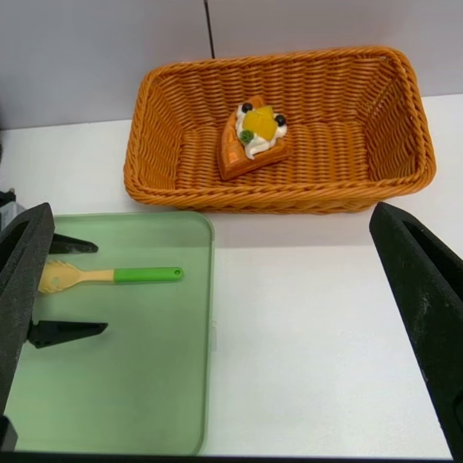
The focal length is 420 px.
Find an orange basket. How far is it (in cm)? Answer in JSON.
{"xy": [343, 92], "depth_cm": 48.7}
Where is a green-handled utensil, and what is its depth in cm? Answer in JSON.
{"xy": [63, 275], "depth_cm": 47.5}
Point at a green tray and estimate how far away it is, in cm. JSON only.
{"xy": [109, 390], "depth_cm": 41.4}
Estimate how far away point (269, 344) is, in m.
0.41
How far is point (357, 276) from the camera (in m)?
0.42
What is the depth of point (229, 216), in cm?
48.5
